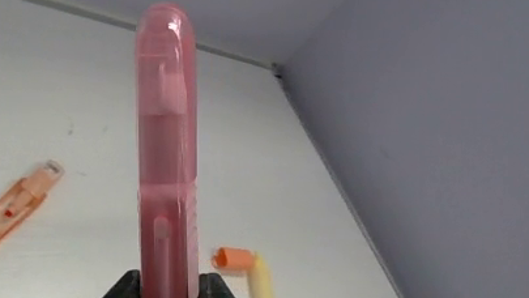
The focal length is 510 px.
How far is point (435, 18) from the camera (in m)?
0.749
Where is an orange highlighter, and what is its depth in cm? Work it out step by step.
Position in the image: (22, 199)
Endpoints: (2, 195), (26, 218)
Span in the image = √((26 − 2)² + (218 − 195)²) = 33 px
True span ≈ 2.6 cm
Distance from the camera = focal length × true span / span in the image = 510 × 2.6 / 33 = 40.2 cm
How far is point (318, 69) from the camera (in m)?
0.898
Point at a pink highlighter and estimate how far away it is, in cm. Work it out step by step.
Position in the image: (167, 132)
Endpoints: (140, 193), (195, 192)
Span in the image = √((195 − 140)² + (193 − 192)²) = 55 px
True span ≈ 1.2 cm
Distance from the camera = focal length × true span / span in the image = 510 × 1.2 / 55 = 11.1 cm
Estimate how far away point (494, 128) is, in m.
0.696
